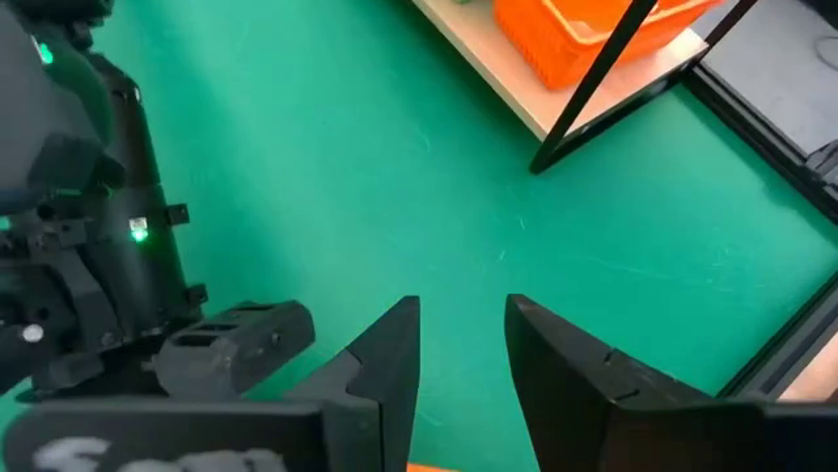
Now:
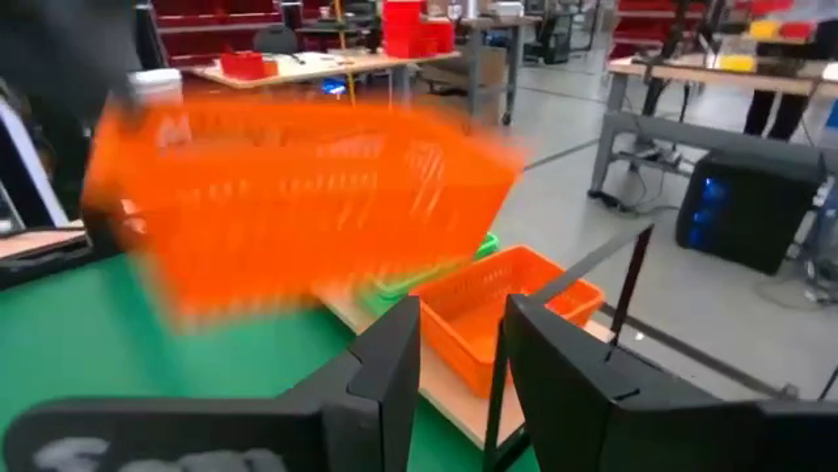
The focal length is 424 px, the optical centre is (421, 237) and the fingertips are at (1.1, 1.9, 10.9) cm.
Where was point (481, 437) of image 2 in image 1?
[545, 129]
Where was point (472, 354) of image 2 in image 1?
[568, 34]
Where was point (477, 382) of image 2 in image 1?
[557, 74]
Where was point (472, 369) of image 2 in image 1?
[557, 56]
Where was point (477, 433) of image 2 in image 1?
[541, 124]
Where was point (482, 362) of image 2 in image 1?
[581, 43]
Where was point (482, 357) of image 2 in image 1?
[584, 37]
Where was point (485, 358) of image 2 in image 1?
[588, 38]
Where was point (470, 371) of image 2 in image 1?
[554, 59]
